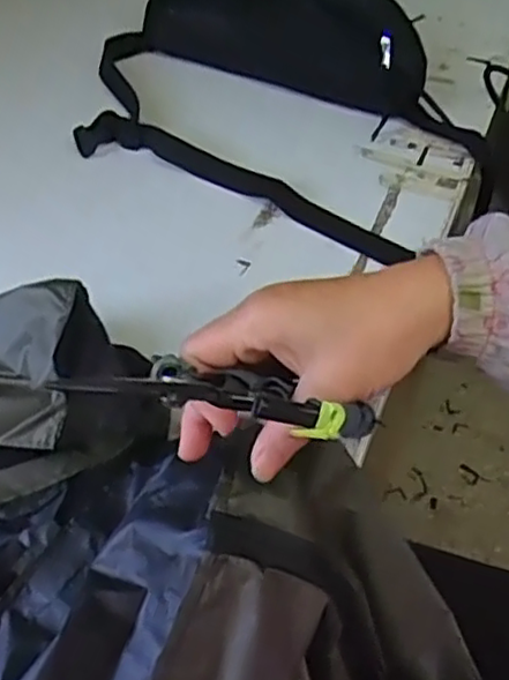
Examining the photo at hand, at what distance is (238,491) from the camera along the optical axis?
38.0 cm

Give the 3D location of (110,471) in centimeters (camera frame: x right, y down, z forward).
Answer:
(-9.1, 8.3, 47.2)

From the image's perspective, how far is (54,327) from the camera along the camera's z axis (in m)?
0.51

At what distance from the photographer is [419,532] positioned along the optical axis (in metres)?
1.20

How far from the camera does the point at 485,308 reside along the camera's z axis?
0.34m

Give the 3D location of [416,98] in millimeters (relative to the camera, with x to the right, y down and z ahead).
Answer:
(142, -212, 652)

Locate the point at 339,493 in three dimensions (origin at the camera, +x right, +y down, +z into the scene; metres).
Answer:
(0.052, 0.093, 0.451)

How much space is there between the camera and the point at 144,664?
374 mm

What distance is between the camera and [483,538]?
1180 millimetres

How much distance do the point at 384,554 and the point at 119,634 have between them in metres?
0.17

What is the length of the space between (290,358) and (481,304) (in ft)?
0.30

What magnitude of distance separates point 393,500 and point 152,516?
89.3cm

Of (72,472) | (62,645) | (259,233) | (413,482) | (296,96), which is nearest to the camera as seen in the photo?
(62,645)

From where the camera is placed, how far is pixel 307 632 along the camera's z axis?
37.2 cm

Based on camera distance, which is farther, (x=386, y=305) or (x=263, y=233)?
(x=263, y=233)

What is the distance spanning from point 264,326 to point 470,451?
1.01m

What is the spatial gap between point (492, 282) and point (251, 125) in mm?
426

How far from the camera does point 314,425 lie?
0.32 metres

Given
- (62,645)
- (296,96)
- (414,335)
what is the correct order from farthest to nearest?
(296,96)
(62,645)
(414,335)

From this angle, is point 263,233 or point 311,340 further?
point 263,233

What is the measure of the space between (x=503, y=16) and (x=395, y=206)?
326 mm

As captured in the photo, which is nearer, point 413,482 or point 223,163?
point 223,163

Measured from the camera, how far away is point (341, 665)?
431mm
